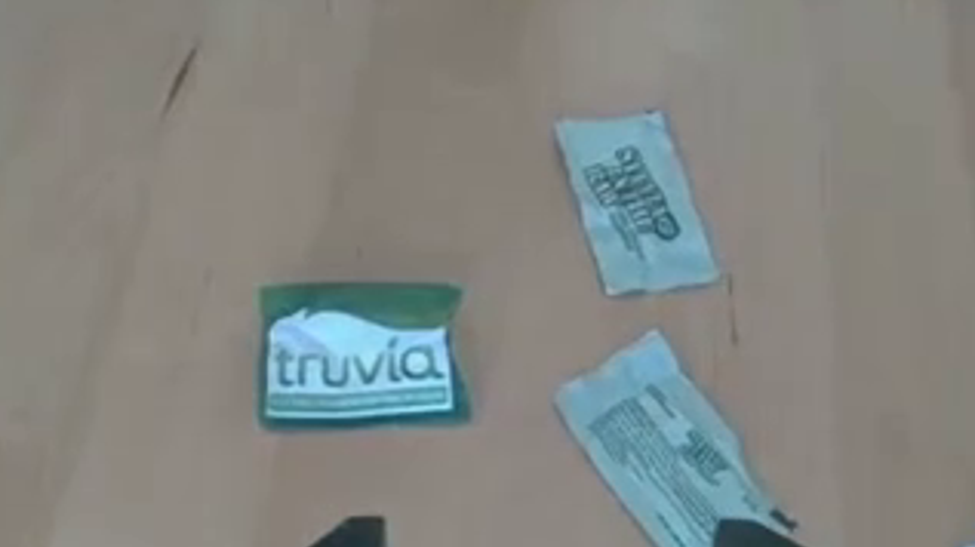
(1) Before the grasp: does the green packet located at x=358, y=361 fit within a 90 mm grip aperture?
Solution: Yes
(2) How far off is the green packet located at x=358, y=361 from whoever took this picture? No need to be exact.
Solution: About 0.25 m
